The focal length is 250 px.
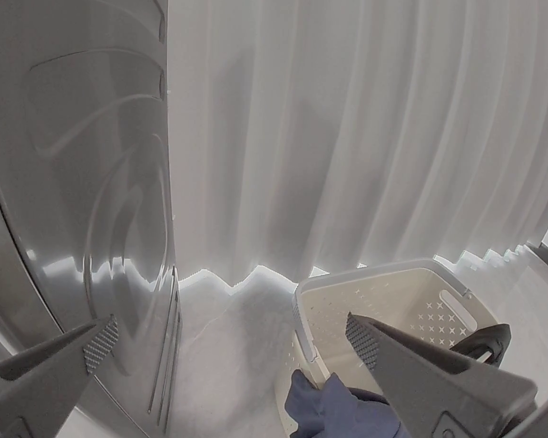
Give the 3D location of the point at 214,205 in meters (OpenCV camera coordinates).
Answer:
(-0.175, -0.038, 0.715)

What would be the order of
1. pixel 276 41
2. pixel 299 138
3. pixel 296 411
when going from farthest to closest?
1. pixel 299 138
2. pixel 276 41
3. pixel 296 411

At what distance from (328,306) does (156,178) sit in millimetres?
406

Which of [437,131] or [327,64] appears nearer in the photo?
[327,64]

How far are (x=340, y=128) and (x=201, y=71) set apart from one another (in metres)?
0.374

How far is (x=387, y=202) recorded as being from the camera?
865mm

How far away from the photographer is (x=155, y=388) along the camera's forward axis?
1.045 feet

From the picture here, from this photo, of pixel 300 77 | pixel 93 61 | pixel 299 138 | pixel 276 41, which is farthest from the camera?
pixel 299 138

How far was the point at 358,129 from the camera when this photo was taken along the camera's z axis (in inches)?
27.28

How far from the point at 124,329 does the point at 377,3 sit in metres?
0.846

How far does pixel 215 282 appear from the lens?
85.8 cm

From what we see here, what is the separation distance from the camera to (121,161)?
0.623 ft

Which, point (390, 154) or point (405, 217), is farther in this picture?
point (405, 217)

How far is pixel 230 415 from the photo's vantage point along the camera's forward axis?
49.8cm

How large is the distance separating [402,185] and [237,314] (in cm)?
69.3

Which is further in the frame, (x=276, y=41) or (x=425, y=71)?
(x=425, y=71)

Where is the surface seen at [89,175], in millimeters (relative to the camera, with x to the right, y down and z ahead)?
(-122, -28, 135)

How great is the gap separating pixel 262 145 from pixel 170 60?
0.306 meters

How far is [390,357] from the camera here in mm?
79

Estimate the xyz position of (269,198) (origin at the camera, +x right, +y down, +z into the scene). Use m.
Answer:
(-0.013, -0.064, 0.774)

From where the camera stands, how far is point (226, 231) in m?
0.732

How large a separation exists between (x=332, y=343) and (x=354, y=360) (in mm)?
128

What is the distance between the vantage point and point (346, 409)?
0.254 meters
